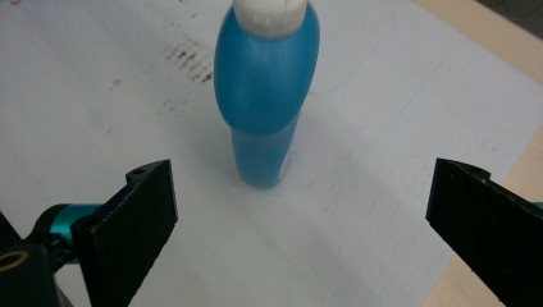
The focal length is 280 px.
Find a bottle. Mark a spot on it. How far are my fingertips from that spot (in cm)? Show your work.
Where the fingertips would meet: at (293, 169), depth ≈ 11.2 cm
Bottle: at (267, 53), depth ≈ 12.4 cm
Forward = object depth - fingertip depth = 12.4 - 11.2 = 1.2 cm
Right of the fingertips ≈ -1.1 cm
Down from the fingertips ≈ -5.1 cm
Total distance = √(forward² + right² + down²) = √(1.2² + (-1.1)² + (-5.1)²) = 5.4 cm
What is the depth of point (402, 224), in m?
0.27
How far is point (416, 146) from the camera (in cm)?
29.8
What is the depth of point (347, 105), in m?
0.31
